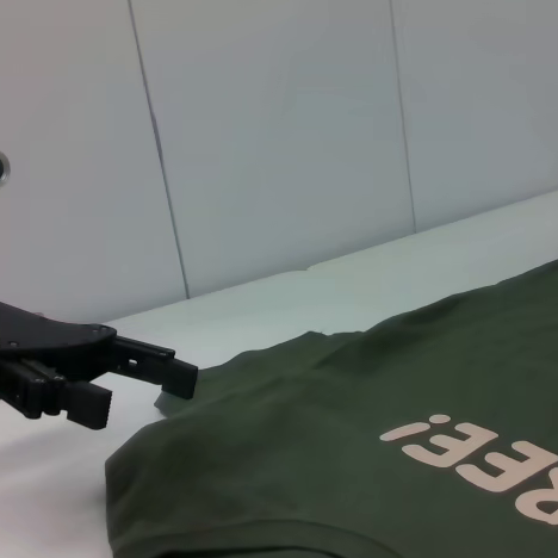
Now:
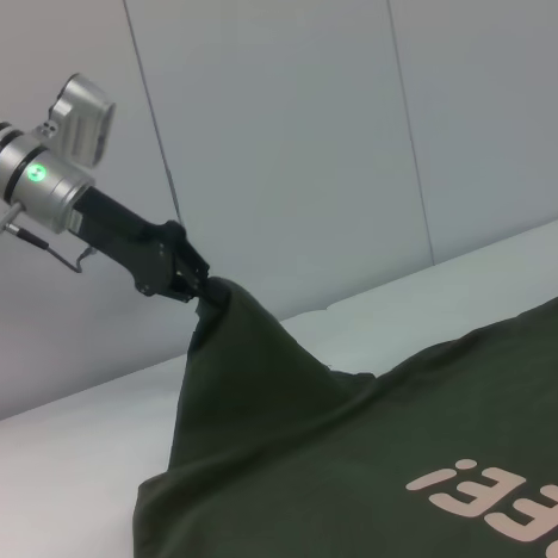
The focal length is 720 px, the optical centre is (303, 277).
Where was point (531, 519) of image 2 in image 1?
[501, 471]
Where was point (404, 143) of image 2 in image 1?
[394, 108]
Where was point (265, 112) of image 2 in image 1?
[256, 66]
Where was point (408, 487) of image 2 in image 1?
[382, 437]
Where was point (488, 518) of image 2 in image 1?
[459, 468]
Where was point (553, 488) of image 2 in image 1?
[525, 444]
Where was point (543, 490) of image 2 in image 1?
[514, 445]
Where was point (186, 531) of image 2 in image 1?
[160, 470]
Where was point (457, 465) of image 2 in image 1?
[431, 419]
